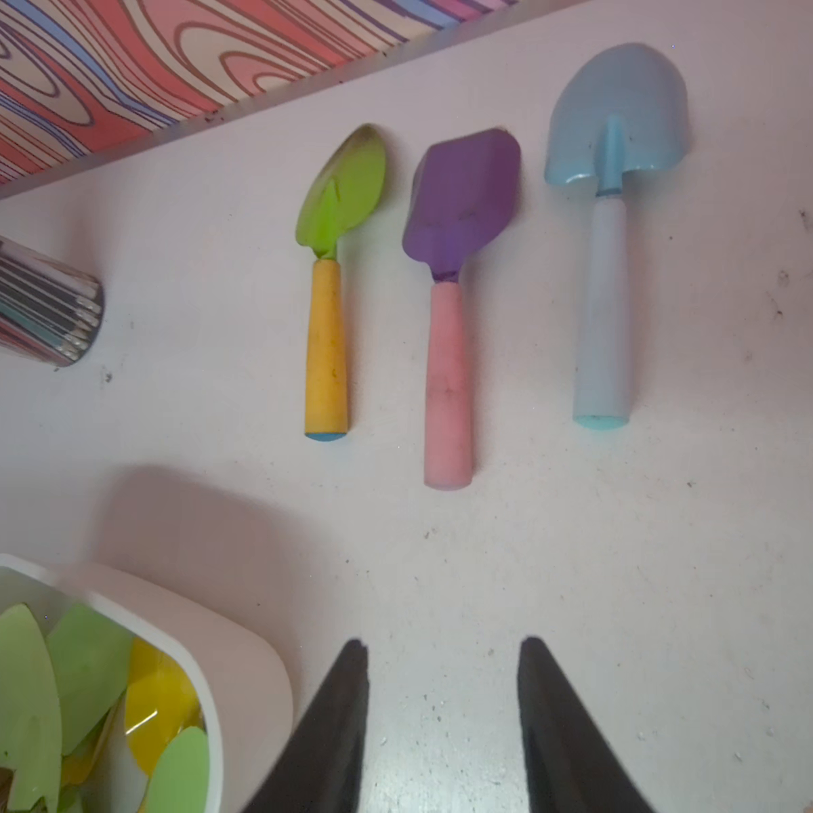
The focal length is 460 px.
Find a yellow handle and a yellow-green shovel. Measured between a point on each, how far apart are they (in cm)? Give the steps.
Yellow handle: pixel (324, 391), depth ≈ 26.7 cm
Yellow-green shovel: pixel (342, 198), depth ≈ 28.7 cm
Offset across the image ≈ 11.4 cm
Depth offset = 28.7 - 26.7 = 2.0 cm
Distance = sqrt(offset across the image^2 + depth offset^2) = sqrt(11.4^2 + 2.0^2) = 11.6 cm
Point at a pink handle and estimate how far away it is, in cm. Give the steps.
Location: (450, 464)
Edges: (449, 282), (449, 489)
Apparent size = 489 - 282 = 207 px
Actual size ≈ 10.2 cm
Depth = focal length * actual size / apparent size = 460 * 10.2 / 207 = 22.7 cm
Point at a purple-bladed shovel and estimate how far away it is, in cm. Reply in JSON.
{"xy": [469, 171], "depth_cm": 26.4}
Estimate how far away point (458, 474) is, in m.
0.23
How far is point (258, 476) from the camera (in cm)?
30.6
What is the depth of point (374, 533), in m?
0.27
